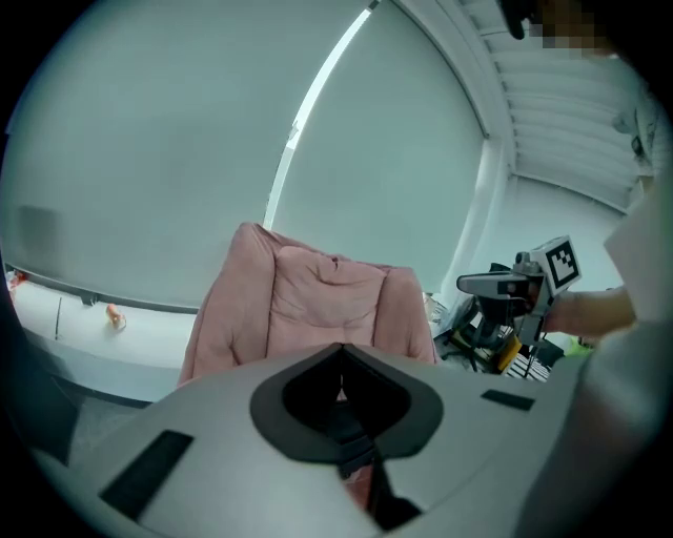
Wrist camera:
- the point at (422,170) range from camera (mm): 809
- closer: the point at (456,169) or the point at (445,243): point at (456,169)
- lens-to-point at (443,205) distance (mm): 1046
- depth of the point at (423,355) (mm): 412
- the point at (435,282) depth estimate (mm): 1449
